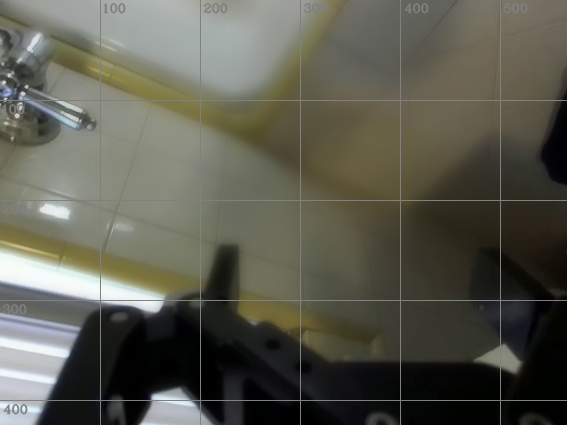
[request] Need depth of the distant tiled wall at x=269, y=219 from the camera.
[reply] 54.2 cm.
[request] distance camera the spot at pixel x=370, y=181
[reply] 68.3 cm.
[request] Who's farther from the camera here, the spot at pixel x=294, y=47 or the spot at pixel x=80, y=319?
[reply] The spot at pixel x=294, y=47.
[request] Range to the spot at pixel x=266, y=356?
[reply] 8.7 cm.
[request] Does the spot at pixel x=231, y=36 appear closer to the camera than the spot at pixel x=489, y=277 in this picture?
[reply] No.
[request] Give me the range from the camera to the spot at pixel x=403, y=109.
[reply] 59.0 cm.
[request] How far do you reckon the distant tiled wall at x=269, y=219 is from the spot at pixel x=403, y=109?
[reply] 23.8 cm.
